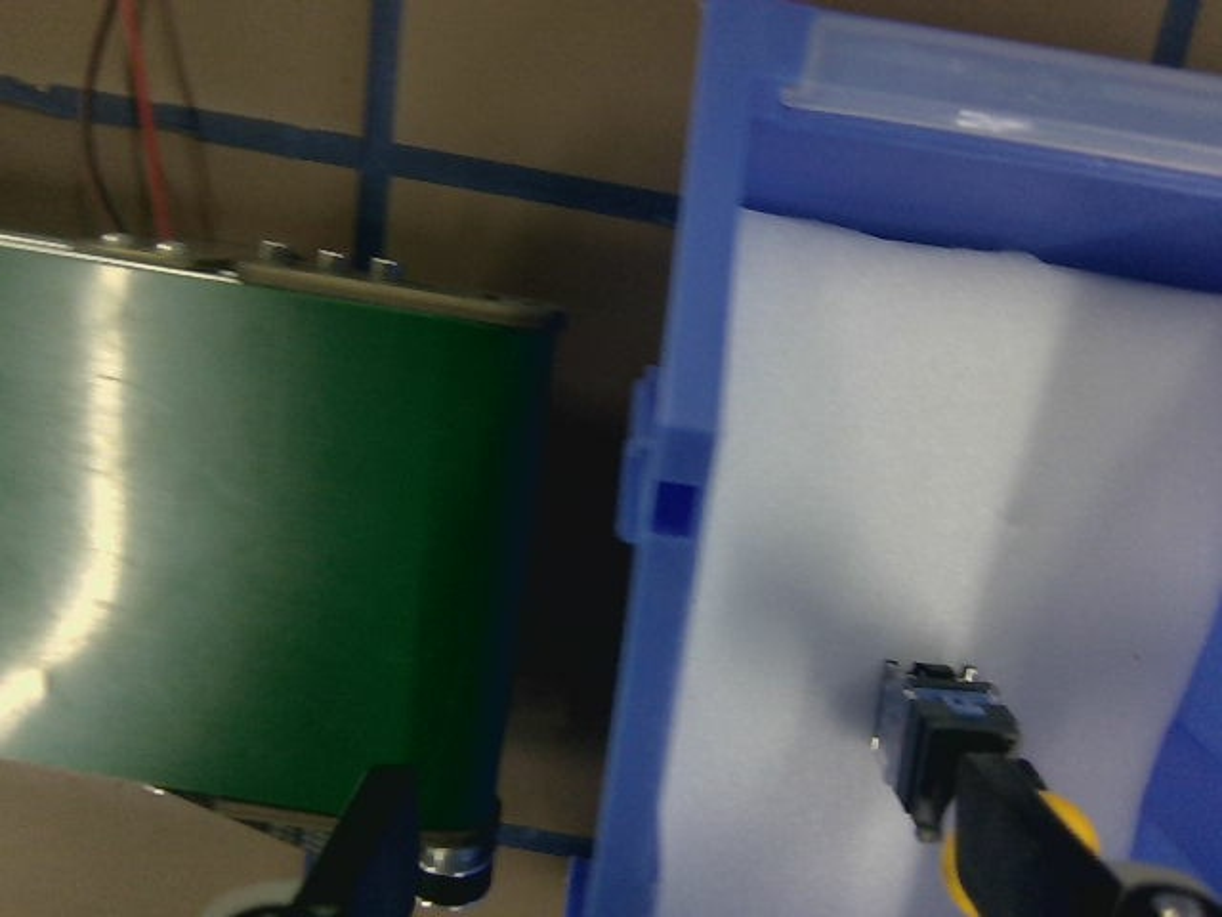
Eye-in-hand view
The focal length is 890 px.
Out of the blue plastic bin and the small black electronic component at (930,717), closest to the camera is the blue plastic bin.
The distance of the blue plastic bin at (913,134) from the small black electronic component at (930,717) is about sixteen centimetres.
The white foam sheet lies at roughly twenty-seven centimetres from the camera.
